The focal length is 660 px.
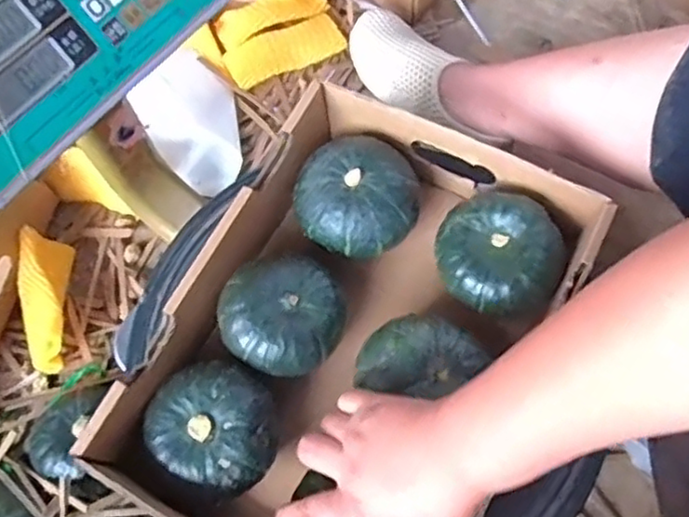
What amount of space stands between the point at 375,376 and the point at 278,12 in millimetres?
519

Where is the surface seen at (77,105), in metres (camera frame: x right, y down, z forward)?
(-0.180, -0.103, 0.448)

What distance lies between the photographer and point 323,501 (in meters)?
0.412

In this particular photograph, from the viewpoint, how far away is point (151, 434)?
464 millimetres

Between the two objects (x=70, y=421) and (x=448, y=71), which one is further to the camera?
(x=448, y=71)

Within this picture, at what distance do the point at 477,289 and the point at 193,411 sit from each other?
226mm

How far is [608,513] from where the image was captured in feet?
2.001

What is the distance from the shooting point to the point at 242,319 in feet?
1.606

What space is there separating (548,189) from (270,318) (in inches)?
9.30

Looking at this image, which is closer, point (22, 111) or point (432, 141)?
point (22, 111)

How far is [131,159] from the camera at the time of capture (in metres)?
0.627

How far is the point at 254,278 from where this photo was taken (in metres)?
0.504

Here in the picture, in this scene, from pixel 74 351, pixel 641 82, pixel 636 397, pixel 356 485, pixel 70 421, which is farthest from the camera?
pixel 74 351

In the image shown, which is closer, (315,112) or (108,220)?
(315,112)

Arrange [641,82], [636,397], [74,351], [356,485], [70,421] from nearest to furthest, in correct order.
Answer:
[636,397] < [356,485] < [641,82] < [70,421] < [74,351]

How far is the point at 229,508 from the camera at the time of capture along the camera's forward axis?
494 mm

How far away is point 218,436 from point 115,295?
11.95 inches

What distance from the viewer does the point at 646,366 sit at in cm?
30.0

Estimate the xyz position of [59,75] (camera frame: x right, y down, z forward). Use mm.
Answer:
(-188, -121, 438)

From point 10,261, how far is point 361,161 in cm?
38.2

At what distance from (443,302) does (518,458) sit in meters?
0.212

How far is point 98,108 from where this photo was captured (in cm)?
45.6

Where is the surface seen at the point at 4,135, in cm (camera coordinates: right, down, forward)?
(-21.5, -7.8, 42.0)
